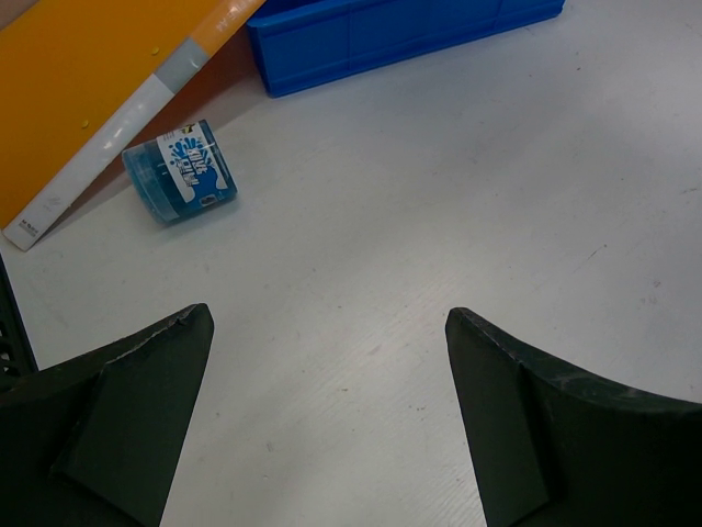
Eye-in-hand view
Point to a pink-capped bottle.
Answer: I'd need a view that shows the pink-capped bottle, and this one doesn't.
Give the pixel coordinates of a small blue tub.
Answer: (183, 172)
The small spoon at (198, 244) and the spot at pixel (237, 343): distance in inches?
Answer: I can't spot any small spoon.
